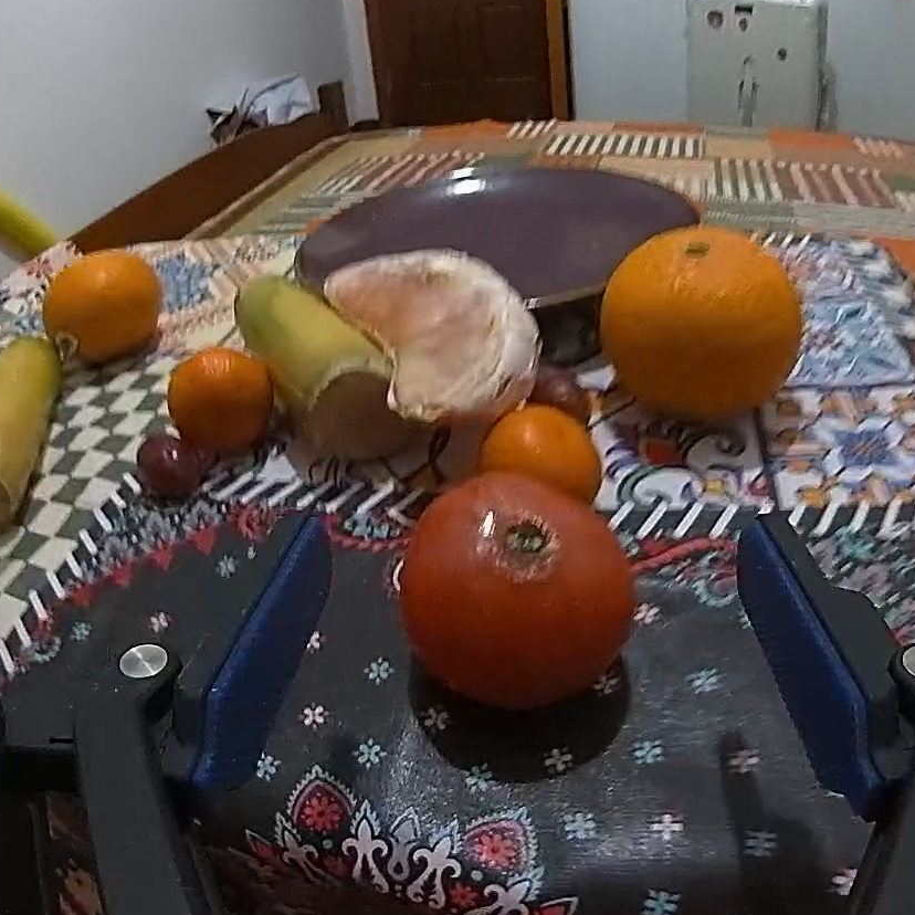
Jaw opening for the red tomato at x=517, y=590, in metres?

Roughly 0.05m

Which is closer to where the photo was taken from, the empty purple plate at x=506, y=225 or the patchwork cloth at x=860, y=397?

The patchwork cloth

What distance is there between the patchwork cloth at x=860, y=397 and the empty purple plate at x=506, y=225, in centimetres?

Roughly 21cm

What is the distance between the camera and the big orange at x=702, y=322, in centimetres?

Roughly 19cm

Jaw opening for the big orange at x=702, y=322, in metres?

Roughly 0.06m

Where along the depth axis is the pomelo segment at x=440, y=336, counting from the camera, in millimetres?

Roughly 198mm

